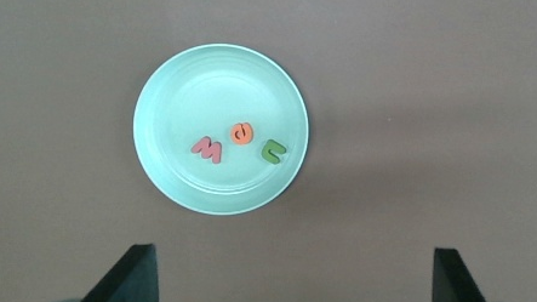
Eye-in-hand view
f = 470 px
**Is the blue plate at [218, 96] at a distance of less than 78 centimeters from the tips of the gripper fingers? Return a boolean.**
true

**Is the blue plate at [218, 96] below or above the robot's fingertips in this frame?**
above

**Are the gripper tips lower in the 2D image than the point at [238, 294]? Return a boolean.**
false

